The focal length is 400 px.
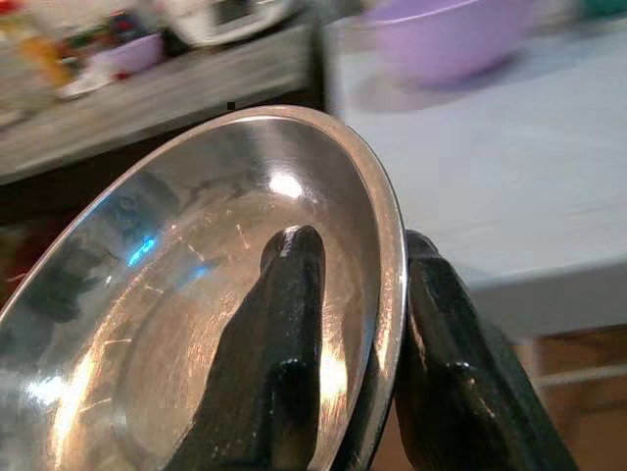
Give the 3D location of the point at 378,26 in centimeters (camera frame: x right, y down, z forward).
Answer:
(4.8, -14.7, 28.9)

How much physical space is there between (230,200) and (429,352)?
137mm

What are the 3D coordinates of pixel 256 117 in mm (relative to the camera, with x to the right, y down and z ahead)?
(-21, -42, 149)

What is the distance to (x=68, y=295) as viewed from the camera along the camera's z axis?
0.587 ft

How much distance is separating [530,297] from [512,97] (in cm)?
18.2

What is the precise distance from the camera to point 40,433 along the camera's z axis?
0.503 ft

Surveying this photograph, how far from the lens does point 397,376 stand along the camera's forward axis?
65 millimetres

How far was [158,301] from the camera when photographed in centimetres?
18.0

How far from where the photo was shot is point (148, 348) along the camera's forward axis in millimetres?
166

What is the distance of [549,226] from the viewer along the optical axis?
18.4cm

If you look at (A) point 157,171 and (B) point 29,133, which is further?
(B) point 29,133

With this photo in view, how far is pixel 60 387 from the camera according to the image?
0.166 metres

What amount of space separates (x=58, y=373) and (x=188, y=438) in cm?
14.7

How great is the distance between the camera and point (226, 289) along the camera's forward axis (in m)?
0.164

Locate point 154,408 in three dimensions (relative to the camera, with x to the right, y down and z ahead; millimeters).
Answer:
(-58, 65, 146)

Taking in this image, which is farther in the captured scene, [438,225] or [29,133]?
[29,133]

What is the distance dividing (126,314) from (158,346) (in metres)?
0.029

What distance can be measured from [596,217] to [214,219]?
17.3 centimetres

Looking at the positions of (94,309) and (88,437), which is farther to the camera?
(94,309)

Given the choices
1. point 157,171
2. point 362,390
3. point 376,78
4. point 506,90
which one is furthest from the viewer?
point 376,78

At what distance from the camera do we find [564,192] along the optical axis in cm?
19.8

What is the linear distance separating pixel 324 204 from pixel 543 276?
0.314 feet

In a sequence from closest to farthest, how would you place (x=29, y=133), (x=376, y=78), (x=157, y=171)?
(x=157, y=171)
(x=376, y=78)
(x=29, y=133)
